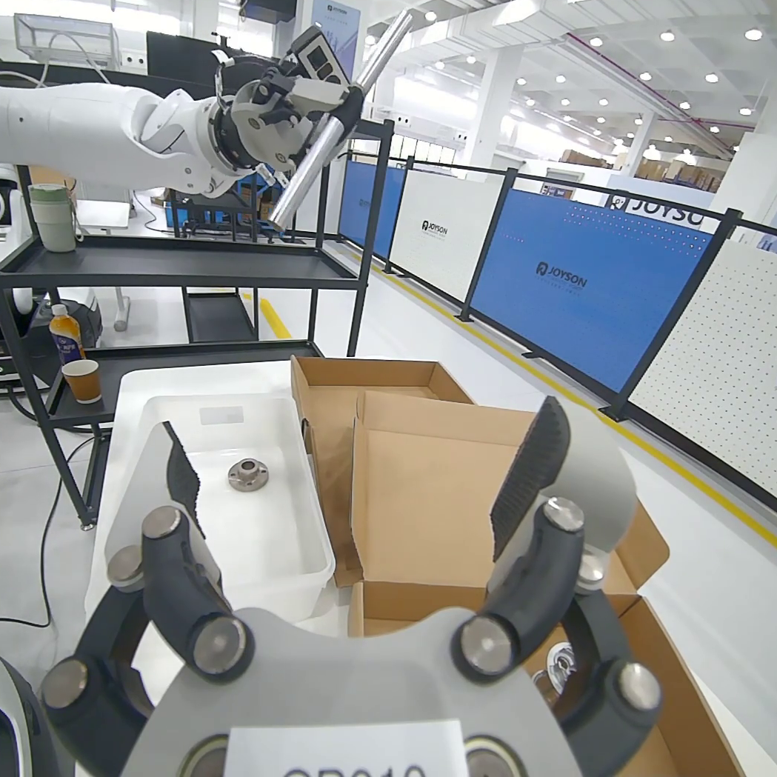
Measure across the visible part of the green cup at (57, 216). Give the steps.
Actual span ≈ 8.1 cm
Edges: (35, 220), (72, 215)
Apparent span = √((72 − 35)² + (220 − 215)²) = 37 px
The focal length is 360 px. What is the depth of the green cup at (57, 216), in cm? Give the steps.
Distance = focal length × actual span / apparent span = 360 × 8.1 / 37 = 78.8 cm
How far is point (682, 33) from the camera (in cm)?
280.2
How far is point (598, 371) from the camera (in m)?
2.087
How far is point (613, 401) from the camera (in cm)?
201.5
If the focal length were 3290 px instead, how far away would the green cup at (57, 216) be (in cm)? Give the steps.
Distance = focal length × actual span / apparent span = 3290 × 8.1 / 37 = 720.2 cm
